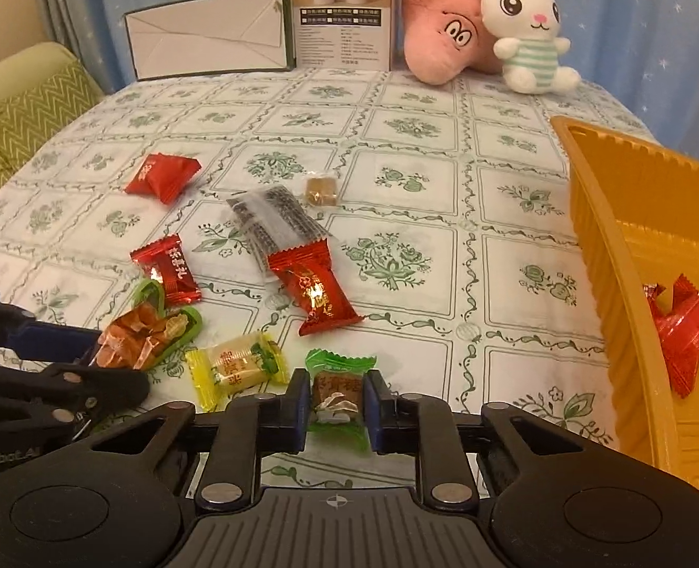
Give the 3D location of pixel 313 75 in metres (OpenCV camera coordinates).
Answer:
(-0.045, -0.272, 0.463)

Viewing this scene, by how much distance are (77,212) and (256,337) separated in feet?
0.74

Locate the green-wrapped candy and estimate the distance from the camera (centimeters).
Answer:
[337,395], 13.1 centimeters

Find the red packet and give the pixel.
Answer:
(685, 332)

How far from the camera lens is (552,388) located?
0.17 meters

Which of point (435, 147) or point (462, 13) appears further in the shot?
point (462, 13)

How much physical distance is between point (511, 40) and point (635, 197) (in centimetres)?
27.6

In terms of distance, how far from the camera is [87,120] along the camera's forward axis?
0.41 metres

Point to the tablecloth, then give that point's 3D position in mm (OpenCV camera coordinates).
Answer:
(406,174), at (43, -83, 290)

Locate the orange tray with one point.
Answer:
(600, 237)

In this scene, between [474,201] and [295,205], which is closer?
[295,205]

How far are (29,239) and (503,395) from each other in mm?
363

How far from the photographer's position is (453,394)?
0.17 meters

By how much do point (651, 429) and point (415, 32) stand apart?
0.50 m

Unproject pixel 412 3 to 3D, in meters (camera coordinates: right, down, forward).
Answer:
(0.087, -0.371, 0.421)

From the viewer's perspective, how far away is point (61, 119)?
0.86m

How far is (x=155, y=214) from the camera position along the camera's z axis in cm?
26.4

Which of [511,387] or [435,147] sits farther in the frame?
[435,147]

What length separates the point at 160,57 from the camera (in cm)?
48.2

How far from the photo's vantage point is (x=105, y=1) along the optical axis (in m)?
0.84

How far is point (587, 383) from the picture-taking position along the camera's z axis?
0.17 meters
